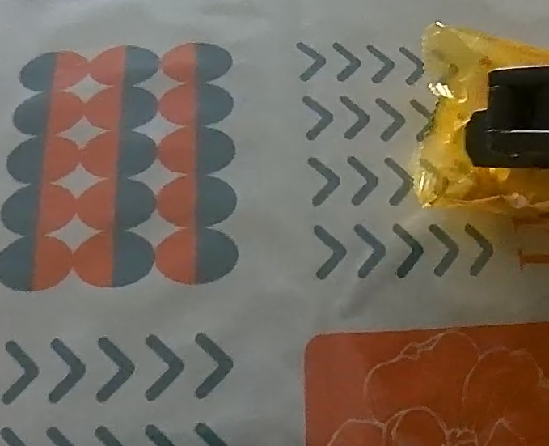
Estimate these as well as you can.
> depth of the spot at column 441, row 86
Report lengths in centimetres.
roughly 21 centimetres
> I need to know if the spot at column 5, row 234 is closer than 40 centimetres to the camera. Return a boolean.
true
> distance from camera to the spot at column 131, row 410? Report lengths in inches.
roughly 7 inches
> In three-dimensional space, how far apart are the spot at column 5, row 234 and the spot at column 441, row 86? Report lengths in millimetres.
roughly 159 millimetres
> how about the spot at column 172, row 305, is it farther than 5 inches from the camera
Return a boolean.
true
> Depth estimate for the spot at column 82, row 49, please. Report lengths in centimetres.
roughly 22 centimetres
